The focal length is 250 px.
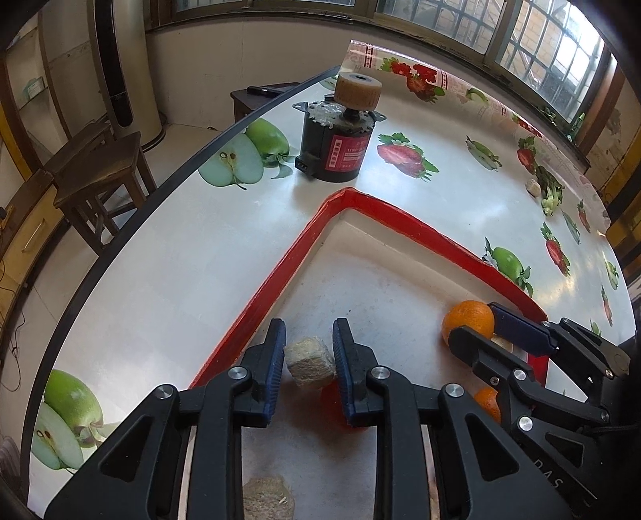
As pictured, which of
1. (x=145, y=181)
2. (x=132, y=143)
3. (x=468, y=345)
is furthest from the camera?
(x=145, y=181)

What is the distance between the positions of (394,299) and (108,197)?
59.21 inches

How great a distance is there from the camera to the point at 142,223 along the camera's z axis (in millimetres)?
134

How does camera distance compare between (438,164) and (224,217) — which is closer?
(224,217)

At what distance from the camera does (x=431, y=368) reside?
0.130 m

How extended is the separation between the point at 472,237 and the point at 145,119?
1.876 m

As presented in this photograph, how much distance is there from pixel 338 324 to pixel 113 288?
131 millimetres

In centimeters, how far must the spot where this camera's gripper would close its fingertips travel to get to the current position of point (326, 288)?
3.0

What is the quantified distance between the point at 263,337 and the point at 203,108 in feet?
5.859

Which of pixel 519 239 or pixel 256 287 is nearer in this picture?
pixel 256 287

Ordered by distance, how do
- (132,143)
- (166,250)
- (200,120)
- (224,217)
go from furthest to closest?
(200,120), (132,143), (224,217), (166,250)

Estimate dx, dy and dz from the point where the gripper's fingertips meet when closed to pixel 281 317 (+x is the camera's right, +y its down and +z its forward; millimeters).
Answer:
(-15, -3, 8)

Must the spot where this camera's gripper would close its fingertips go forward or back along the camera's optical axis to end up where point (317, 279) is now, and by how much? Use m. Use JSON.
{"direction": "forward", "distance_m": 0.023}

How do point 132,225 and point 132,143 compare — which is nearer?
point 132,225

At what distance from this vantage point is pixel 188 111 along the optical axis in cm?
139.9

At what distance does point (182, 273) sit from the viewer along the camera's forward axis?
0.453 feet

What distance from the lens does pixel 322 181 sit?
0.203 meters

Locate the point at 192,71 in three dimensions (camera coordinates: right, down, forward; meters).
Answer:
(-0.735, -1.220, 1.095)

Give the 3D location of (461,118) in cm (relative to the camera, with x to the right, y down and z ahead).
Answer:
(28.6, -26.8, 33.5)

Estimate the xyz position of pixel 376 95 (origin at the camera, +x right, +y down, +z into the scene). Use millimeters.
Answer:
(50, -121, 144)

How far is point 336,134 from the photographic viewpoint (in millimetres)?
165

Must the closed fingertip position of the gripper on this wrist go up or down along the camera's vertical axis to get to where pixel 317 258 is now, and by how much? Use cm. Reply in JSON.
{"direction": "up", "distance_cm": 3.7}

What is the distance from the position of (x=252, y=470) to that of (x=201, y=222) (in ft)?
0.509

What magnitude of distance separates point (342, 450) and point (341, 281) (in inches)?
4.03

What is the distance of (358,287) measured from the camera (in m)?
0.153

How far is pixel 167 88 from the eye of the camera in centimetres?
122.5

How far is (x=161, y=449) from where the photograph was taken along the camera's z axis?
0.042 meters
